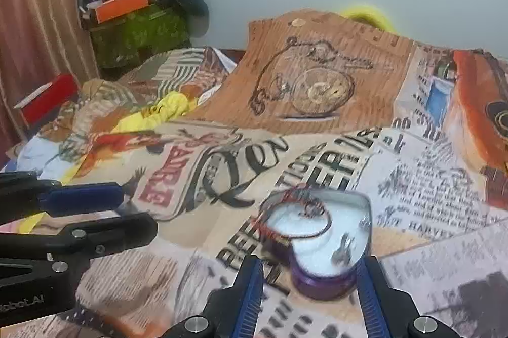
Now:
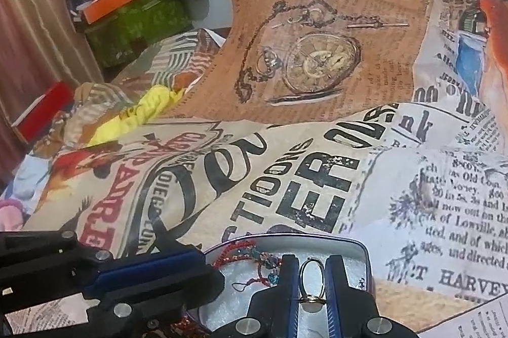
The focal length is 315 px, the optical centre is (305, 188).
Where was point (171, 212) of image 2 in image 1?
[220, 183]
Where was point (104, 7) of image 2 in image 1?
[115, 10]
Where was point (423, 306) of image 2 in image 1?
[399, 239]
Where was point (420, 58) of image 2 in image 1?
[400, 96]
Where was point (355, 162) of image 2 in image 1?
[356, 158]
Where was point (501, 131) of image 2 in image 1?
[454, 152]
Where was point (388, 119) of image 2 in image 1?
[375, 136]
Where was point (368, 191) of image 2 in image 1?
[364, 176]
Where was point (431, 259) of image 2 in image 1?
[403, 215]
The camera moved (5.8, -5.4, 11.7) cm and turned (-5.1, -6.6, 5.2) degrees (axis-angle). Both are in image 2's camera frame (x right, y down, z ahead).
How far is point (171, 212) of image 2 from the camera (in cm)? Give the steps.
Same point in image 1: (220, 183)
Lens distortion: too large to triangulate
Estimated depth: about 26.1 cm
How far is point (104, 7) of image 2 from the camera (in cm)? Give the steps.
Same point in image 1: (115, 10)
Lens distortion: too large to triangulate
Estimated depth: about 105.4 cm
